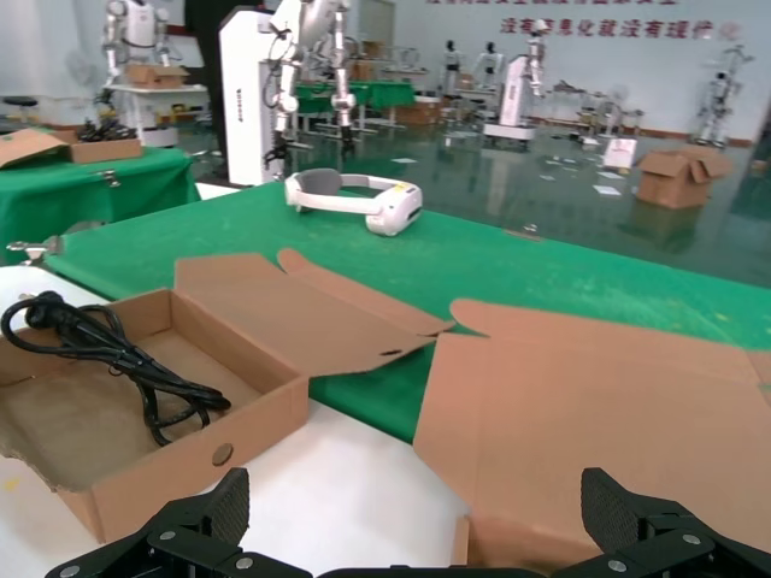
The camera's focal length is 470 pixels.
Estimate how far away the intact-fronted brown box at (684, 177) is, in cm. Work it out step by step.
Real span ≈ 36.6 cm
Edges: (684, 147), (684, 206)
Apparent span = 206 − 147 = 59 px
Depth = focal length × real span ÷ apparent span = 470 × 36.6 ÷ 59 = 291.6 cm
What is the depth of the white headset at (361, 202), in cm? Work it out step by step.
Real span ≈ 24.1 cm
Edges: (285, 189), (419, 213)
Apparent span = √((419 − 285)² + (213 − 189)²) = 136 px
Depth = focal length × real span ÷ apparent span = 470 × 24.1 ÷ 136 = 83.3 cm
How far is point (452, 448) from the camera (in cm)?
32.5
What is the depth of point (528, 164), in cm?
401.0
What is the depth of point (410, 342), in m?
0.506
